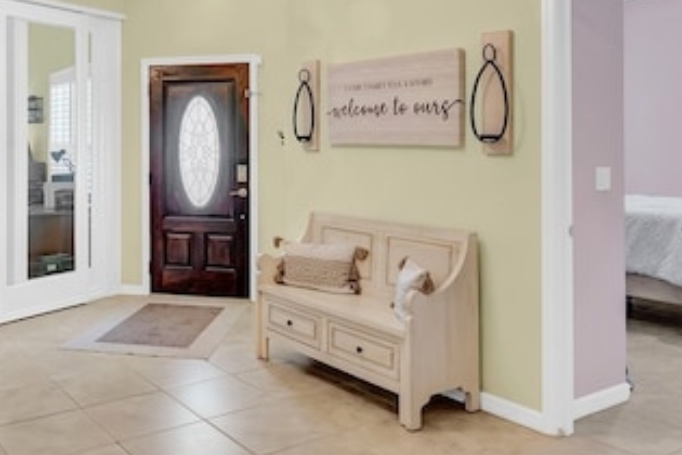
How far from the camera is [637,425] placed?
3820mm

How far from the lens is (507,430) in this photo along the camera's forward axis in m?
3.67

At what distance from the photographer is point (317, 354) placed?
404 centimetres

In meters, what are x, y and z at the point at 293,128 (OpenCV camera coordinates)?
(-0.34, -0.69, 4.75)

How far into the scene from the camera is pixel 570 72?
3.50m

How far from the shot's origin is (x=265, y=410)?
12.1 ft

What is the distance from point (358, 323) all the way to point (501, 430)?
82 centimetres

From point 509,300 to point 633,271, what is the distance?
222 cm

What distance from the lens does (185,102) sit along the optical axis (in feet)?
19.5

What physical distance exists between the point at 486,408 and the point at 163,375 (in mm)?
1792

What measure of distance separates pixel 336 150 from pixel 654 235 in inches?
99.0

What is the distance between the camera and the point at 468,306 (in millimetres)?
3787

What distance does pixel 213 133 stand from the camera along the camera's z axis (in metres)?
5.94

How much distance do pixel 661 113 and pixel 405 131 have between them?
5411mm

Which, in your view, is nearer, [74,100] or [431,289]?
[431,289]

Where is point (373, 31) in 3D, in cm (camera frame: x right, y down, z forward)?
(19, -121, 420)

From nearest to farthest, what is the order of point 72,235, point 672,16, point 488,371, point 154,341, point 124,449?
point 124,449 → point 488,371 → point 154,341 → point 72,235 → point 672,16

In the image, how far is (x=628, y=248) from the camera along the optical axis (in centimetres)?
562

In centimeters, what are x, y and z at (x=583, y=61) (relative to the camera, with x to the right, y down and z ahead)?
(119, -85, 367)

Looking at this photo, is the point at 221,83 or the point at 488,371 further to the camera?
the point at 221,83

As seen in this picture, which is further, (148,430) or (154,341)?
(154,341)

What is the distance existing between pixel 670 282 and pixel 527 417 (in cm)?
225

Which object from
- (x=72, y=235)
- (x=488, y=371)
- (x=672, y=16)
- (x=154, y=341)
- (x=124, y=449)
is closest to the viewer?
(x=124, y=449)
